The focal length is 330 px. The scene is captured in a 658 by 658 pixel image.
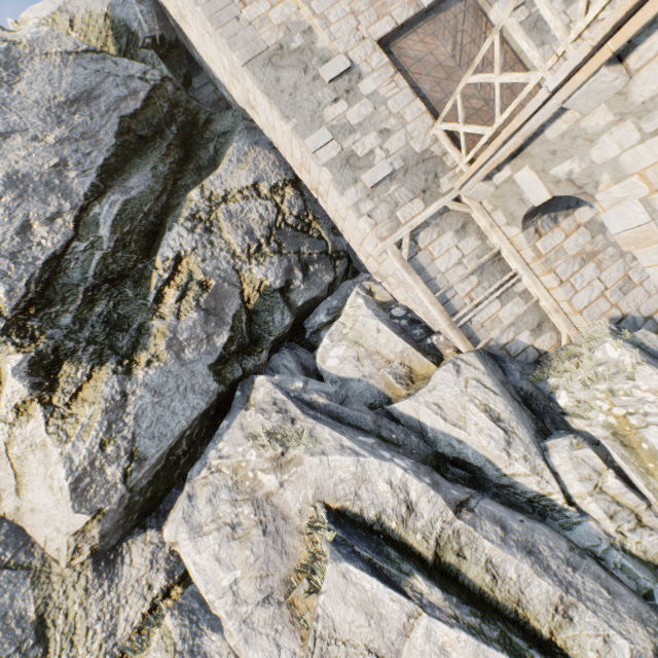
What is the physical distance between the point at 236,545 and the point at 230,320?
4.61m

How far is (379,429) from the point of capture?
679cm

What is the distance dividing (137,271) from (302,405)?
5.04 meters

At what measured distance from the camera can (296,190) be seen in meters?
9.34

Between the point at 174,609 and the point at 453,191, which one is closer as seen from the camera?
the point at 174,609

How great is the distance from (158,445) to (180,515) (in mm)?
1427

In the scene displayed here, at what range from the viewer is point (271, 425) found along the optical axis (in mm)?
6805

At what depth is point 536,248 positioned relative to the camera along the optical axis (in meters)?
7.43

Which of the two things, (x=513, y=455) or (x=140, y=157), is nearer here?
(x=513, y=455)

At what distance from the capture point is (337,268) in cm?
930

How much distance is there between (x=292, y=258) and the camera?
8.89 m

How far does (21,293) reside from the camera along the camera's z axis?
6.44 meters

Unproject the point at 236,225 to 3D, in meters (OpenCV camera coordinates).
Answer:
(-2.41, -2.70, 8.61)

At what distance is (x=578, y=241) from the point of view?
7504mm

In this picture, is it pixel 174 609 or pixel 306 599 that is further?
pixel 174 609

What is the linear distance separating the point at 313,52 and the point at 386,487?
9662 mm

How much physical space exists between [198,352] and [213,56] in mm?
8109

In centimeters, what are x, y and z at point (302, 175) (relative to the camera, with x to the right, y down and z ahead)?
(-73, -428, 916)

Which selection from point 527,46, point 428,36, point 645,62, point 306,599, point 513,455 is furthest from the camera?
point 428,36

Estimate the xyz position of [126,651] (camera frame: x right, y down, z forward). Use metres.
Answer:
(-3.67, 5.85, 5.97)

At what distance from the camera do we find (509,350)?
7.86 meters

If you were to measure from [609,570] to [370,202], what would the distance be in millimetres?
8068

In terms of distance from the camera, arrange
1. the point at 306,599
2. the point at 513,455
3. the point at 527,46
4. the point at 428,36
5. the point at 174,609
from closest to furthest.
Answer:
the point at 527,46
the point at 306,599
the point at 513,455
the point at 174,609
the point at 428,36
